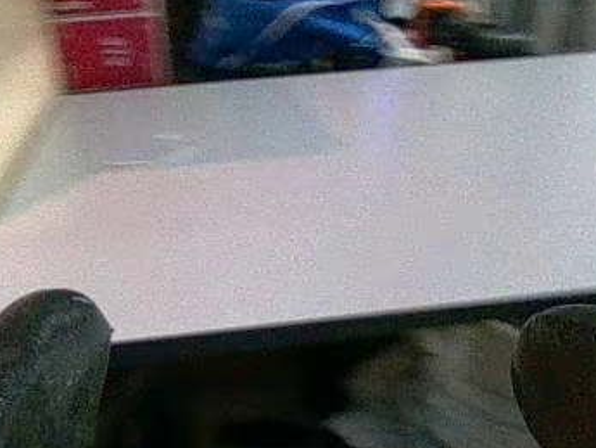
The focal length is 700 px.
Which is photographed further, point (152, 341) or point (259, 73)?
point (259, 73)

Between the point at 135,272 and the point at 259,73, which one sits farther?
the point at 259,73

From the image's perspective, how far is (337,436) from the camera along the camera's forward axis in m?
0.980

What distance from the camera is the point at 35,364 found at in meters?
0.075

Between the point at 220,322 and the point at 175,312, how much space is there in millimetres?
30

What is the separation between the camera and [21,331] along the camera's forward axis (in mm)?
81

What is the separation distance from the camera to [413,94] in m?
0.884

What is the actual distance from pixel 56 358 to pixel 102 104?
83.9 centimetres

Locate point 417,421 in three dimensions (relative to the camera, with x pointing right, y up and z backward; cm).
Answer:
(16.0, -26.7, -94.0)

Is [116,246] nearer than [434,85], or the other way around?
[116,246]

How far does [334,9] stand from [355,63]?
0.269ft

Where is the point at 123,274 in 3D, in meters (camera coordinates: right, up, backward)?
(-0.112, -0.032, -0.443)

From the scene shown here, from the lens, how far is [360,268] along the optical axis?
44.0 cm

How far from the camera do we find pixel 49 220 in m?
0.529

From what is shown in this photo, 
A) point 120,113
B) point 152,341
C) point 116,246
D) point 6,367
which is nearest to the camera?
point 6,367

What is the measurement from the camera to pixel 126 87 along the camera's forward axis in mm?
1005

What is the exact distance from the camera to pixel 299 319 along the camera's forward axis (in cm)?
38.3

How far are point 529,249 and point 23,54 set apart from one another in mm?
618

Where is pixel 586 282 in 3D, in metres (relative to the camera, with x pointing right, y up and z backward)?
(0.167, -0.035, -0.414)

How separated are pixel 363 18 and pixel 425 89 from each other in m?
0.230

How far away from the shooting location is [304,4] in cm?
103.3

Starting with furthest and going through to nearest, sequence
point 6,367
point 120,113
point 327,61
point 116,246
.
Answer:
1. point 327,61
2. point 120,113
3. point 116,246
4. point 6,367

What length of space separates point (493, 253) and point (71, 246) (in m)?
0.284
